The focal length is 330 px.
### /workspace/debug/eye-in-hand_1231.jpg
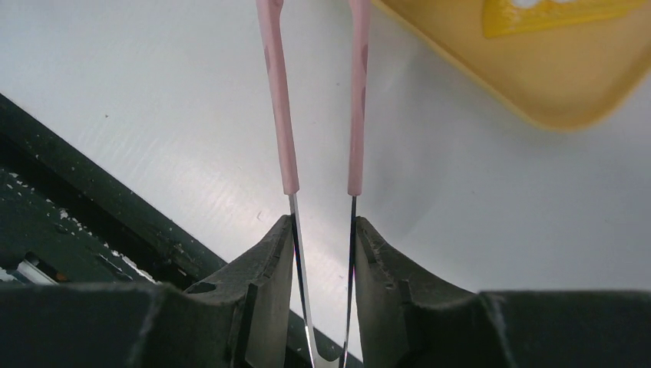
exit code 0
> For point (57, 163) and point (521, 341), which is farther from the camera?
Point (57, 163), it's more distant.
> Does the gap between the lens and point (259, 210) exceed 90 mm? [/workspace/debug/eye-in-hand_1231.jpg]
yes
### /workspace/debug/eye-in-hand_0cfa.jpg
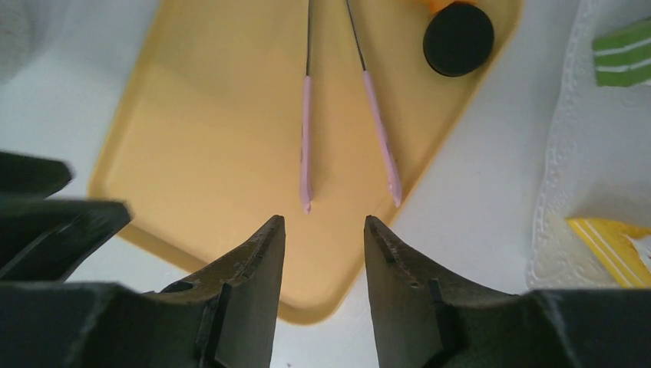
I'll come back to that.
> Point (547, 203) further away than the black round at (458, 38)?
yes
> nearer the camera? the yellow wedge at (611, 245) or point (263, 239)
Point (263, 239).
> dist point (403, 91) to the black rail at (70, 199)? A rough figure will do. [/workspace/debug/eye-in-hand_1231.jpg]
Just about 234 mm.
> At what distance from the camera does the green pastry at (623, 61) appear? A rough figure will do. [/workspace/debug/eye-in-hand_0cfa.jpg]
About 211 mm.
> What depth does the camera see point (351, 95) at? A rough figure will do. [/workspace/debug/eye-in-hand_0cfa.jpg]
Point (351, 95) sits about 245 mm away.
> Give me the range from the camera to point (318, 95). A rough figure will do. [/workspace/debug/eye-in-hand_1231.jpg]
Looks like 200 mm.
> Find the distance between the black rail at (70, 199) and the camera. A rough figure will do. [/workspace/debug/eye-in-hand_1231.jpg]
226 mm or so.
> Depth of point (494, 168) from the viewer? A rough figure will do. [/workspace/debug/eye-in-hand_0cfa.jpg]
Point (494, 168) sits about 255 mm away.
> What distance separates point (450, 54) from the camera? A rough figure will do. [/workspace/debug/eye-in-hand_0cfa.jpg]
Roughly 227 mm from the viewpoint.
